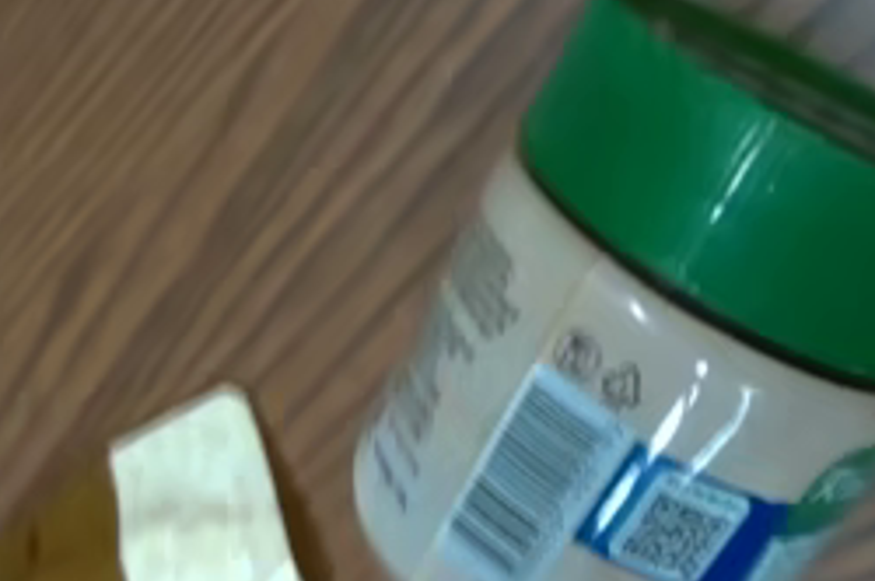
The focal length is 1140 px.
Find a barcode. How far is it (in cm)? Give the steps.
Location: (558, 449)
Endpoints: (484, 455), (574, 516)
Size in the image = √((574 - 484)² + (516 - 455)²) = 109 px
Actual size ≈ 1.4 cm
Distance from the camera = focal length × actual size / size in the image = 1140 × 1.4 / 109 = 14.6 cm
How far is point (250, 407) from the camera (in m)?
0.257
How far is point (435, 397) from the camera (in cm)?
15.4
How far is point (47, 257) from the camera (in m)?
0.283
